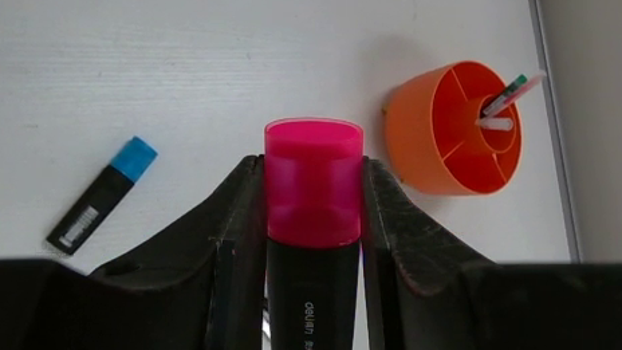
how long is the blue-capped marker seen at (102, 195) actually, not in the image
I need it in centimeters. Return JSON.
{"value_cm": 10.3}
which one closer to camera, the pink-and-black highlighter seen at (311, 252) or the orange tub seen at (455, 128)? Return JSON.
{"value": "pink-and-black highlighter"}
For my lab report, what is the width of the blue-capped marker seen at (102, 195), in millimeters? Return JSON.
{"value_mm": 26}
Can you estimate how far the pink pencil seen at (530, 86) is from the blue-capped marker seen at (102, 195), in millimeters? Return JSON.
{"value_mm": 416}
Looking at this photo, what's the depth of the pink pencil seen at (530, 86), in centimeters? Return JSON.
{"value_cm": 54.0}
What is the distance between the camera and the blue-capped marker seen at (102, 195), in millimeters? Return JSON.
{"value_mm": 418}
